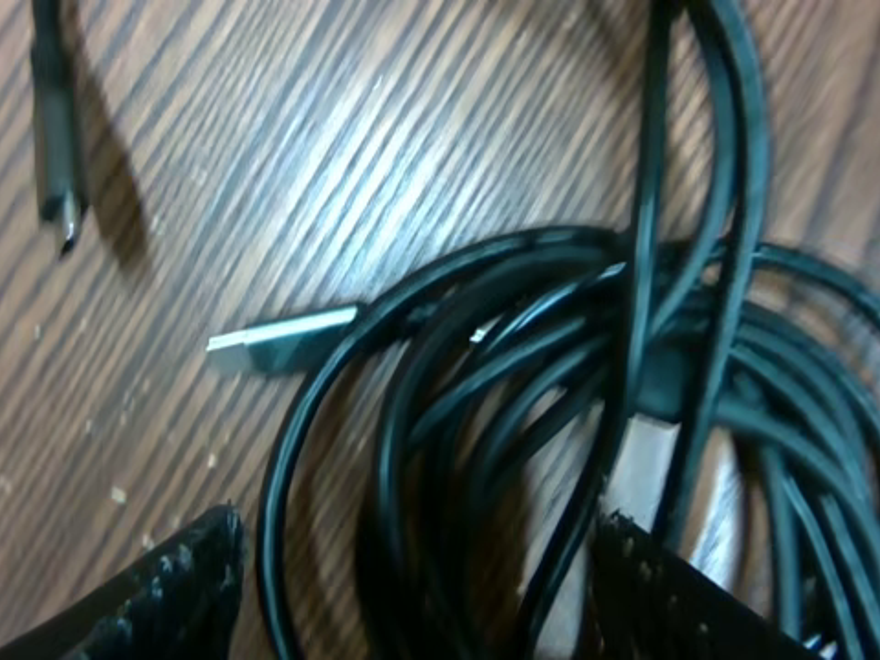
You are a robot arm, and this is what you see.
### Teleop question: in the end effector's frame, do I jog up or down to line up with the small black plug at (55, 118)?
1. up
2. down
1

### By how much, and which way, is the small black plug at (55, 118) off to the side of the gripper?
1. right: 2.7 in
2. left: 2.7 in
2

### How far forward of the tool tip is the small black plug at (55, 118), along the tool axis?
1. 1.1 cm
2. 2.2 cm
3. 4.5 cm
3

